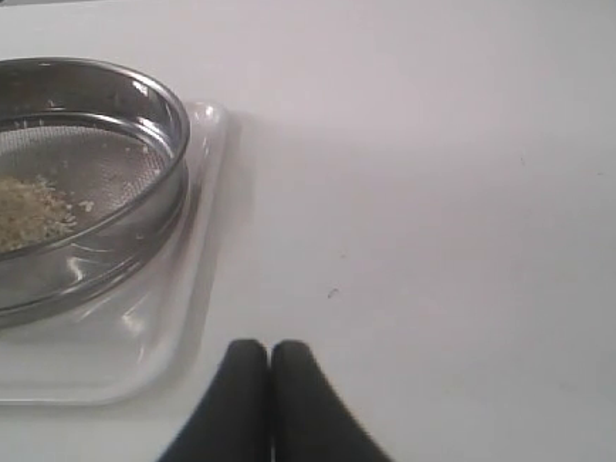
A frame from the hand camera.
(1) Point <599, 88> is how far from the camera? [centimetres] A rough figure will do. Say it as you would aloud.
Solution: Fifty centimetres
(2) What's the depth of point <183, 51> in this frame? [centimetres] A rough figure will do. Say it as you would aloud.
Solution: Fifty-six centimetres
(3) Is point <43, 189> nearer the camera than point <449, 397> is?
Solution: No
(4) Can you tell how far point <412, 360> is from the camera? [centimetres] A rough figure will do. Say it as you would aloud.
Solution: Thirty-two centimetres
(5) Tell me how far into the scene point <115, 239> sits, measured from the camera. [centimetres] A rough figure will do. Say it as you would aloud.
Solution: Thirty-four centimetres
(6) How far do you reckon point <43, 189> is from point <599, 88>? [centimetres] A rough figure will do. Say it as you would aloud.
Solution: Thirty-eight centimetres
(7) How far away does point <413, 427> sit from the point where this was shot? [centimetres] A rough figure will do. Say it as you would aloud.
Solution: Twenty-nine centimetres
